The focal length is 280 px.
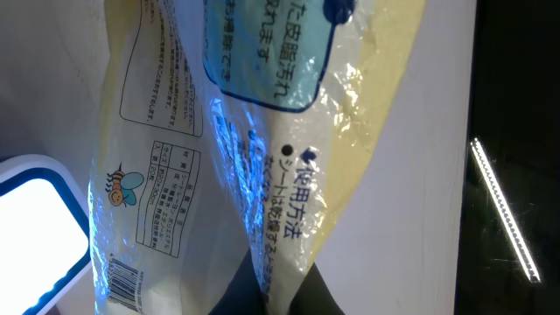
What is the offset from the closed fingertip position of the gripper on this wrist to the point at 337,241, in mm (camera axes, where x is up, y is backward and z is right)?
(-38, -146, 51)

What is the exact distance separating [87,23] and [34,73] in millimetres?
54

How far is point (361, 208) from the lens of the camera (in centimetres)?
23.4

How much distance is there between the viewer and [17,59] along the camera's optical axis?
7.62 inches

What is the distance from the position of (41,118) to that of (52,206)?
7.5 cm

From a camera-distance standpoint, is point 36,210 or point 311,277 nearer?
point 311,277

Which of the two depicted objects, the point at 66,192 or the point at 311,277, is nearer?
the point at 311,277

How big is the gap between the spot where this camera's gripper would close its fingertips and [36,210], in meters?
0.156

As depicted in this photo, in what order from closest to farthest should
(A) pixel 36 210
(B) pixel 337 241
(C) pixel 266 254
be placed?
(C) pixel 266 254 → (A) pixel 36 210 → (B) pixel 337 241

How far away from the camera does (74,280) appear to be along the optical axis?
0.185 metres

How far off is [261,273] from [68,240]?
17.8 centimetres

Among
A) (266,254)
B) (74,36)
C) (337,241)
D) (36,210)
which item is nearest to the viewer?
(266,254)

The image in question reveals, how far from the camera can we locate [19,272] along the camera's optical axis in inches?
6.14

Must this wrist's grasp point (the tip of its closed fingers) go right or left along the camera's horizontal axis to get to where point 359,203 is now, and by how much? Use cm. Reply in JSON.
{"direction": "right", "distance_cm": 6.7}

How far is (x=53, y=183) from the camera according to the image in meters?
0.174

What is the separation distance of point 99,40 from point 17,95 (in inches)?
2.93

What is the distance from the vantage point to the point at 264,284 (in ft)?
0.212

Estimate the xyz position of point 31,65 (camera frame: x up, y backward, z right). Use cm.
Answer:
(6.3, -19.5, -17.1)

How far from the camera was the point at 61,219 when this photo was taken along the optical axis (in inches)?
6.99

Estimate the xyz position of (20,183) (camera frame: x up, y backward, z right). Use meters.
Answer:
(-0.015, -0.156, -0.142)

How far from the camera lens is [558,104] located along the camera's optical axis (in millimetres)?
255

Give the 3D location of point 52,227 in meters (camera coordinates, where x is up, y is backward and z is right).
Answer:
(-0.044, -0.172, -0.138)

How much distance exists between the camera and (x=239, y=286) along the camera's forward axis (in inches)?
2.61

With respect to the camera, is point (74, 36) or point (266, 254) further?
point (74, 36)

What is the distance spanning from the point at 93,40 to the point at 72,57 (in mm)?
20

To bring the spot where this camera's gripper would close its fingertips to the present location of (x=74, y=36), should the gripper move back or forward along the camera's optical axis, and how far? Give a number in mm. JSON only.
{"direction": "forward", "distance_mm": 95}

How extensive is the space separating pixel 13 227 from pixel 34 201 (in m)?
0.016
